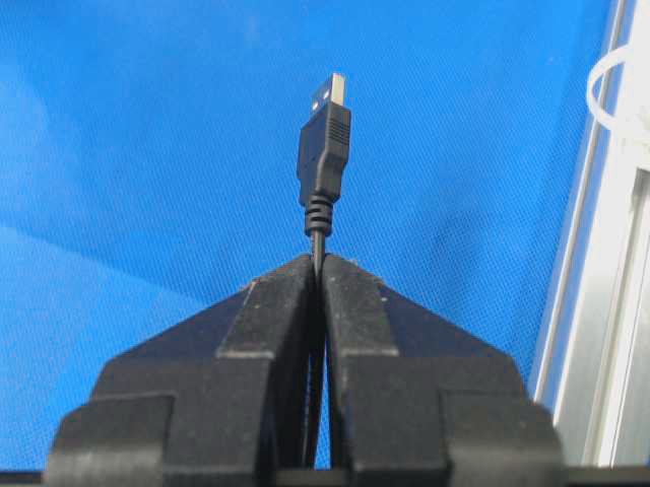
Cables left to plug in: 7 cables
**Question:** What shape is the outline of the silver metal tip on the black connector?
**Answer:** Rectangular

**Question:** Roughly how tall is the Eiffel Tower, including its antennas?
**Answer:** About 330 metres

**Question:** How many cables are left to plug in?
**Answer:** There are 7 cables left to plug in.

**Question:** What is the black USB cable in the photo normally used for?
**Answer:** It is used to connect devices for charging or transferring data.

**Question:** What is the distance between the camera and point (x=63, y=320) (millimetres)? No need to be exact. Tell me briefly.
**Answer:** Point (x=63, y=320) sits 215mm from the camera.

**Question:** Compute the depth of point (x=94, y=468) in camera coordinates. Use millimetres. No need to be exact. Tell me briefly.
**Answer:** Point (x=94, y=468) is at a depth of 67mm.

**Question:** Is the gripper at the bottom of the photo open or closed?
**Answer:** Closed

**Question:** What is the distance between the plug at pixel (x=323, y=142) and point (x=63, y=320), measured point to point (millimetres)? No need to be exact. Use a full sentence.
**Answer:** Taking depth into account, the plug at pixel (x=323, y=142) and point (x=63, y=320) are 120mm apart.

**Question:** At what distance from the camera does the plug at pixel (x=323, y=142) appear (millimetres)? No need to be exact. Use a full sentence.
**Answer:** From the lens, the plug at pixel (x=323, y=142) is about 144mm away.

